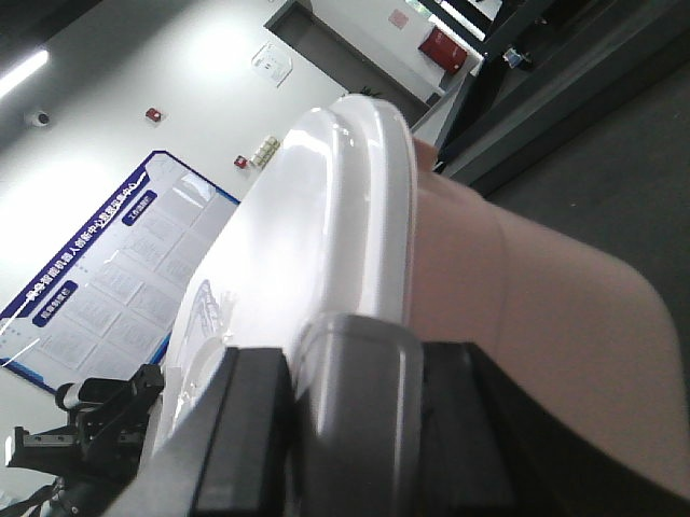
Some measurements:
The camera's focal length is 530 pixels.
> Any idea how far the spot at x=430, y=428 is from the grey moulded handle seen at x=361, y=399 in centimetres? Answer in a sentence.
The distance is about 1.3 cm.
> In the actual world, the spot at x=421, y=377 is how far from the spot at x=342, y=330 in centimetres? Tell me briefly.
Close to 1.7 cm.
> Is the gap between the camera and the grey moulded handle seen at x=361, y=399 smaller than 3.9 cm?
no
